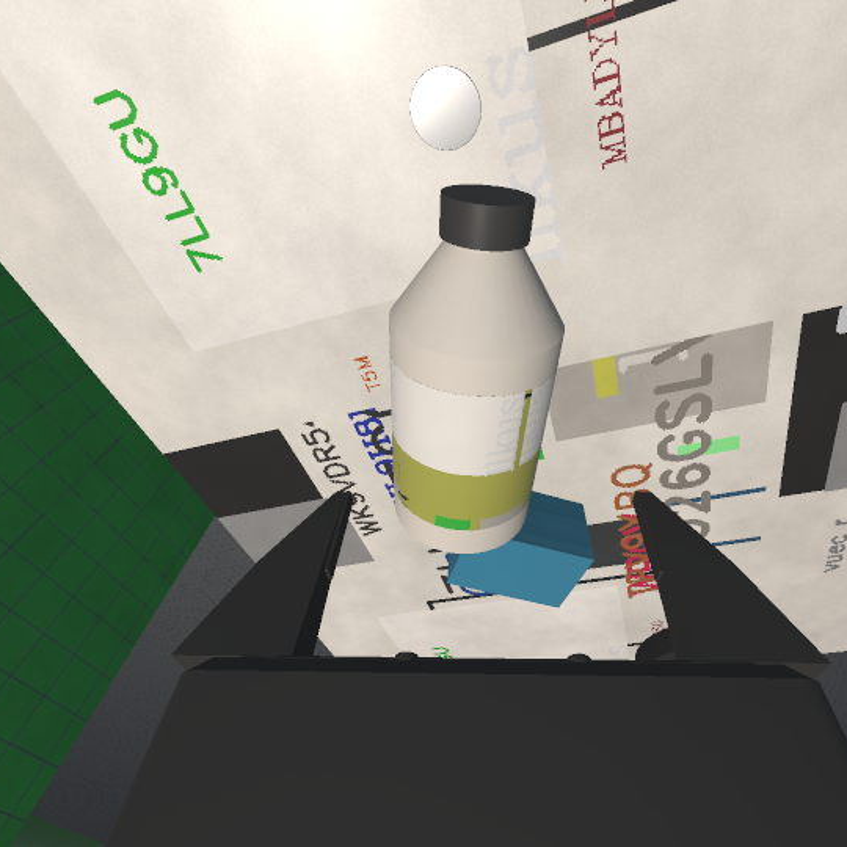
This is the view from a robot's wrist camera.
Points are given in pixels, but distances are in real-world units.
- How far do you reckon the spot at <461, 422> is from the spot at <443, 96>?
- 11 cm
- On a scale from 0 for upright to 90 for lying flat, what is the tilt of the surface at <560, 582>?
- 90 degrees
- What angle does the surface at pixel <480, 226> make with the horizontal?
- 6 degrees
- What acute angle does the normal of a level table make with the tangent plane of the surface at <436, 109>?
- 90 degrees
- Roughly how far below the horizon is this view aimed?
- 53 degrees
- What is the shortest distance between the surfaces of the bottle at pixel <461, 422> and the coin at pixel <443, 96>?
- 2 cm
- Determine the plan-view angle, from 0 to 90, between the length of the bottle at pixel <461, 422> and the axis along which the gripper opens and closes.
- 84 degrees
